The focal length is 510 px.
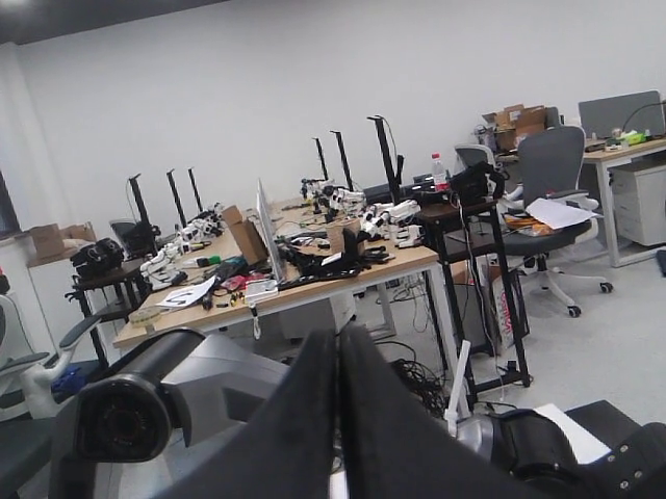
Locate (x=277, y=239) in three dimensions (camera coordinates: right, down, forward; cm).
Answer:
(-31.0, 7.4, 278.3)

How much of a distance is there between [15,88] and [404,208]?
151.81 inches

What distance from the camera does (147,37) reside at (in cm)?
438.2

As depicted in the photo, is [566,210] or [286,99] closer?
[566,210]

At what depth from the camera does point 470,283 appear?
99.76 inches

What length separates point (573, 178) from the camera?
9.580 feet

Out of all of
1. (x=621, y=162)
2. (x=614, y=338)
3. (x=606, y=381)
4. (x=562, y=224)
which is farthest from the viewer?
(x=621, y=162)

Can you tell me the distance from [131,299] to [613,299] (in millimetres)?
2569

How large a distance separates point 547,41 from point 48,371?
4306 millimetres

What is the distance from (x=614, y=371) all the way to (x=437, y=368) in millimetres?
769

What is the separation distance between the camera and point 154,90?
4.43 m

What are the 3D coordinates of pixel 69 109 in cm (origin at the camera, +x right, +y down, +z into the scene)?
(-228.4, -100.6, 444.2)

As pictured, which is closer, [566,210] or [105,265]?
[105,265]

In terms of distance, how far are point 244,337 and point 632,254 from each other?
2640 mm

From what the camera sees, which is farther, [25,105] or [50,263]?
[25,105]

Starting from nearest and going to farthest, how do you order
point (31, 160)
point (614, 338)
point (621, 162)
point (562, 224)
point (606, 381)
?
point (606, 381), point (614, 338), point (562, 224), point (621, 162), point (31, 160)

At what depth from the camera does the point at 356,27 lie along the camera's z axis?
4.35 meters

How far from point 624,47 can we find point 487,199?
10.513 feet

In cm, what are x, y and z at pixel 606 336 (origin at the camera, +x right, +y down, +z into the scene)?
(130.9, 53.1, 247.7)

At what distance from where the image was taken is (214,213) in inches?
144.58

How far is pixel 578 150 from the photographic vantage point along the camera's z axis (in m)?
2.86

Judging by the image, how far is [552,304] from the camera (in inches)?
116.91

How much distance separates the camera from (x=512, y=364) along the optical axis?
99 millimetres
